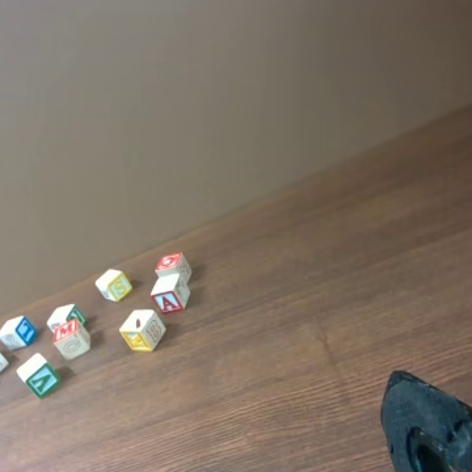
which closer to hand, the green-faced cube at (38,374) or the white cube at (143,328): the white cube
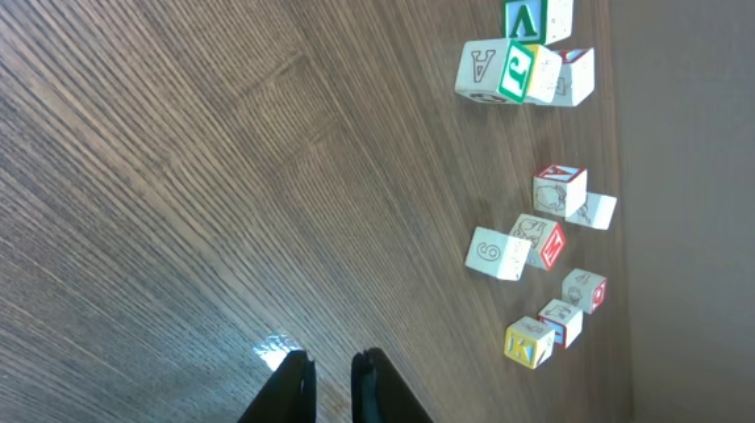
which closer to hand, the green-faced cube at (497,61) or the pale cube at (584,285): the green-faced cube
